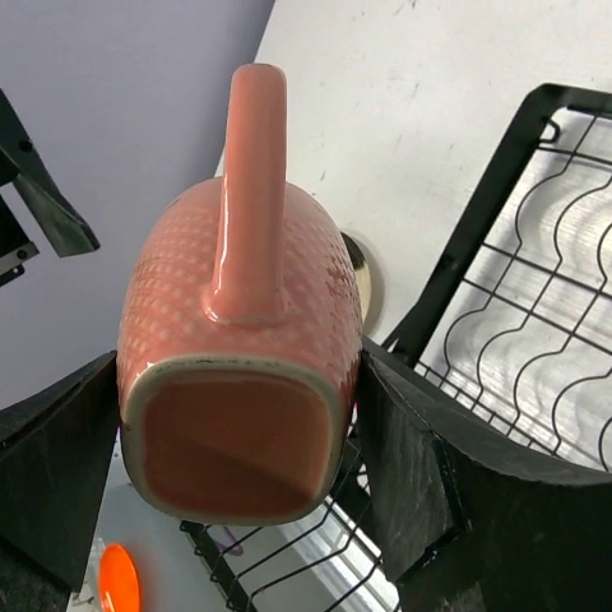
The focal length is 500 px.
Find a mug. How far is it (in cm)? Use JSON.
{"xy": [240, 306], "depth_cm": 10.9}
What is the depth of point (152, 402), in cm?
11.1
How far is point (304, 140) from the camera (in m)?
0.654
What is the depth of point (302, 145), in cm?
65.6
